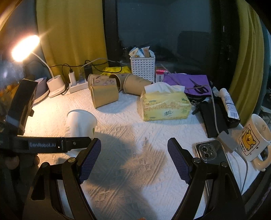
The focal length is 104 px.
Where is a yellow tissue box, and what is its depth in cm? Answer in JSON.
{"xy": [165, 105], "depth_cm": 23.2}
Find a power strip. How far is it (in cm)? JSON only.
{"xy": [77, 86], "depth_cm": 41.7}
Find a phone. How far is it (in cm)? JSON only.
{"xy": [209, 152], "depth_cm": 15.6}
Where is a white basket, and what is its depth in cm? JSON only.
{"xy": [143, 68], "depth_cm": 39.3}
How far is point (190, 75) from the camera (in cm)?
39.3
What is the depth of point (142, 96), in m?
0.268
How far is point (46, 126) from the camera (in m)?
0.247
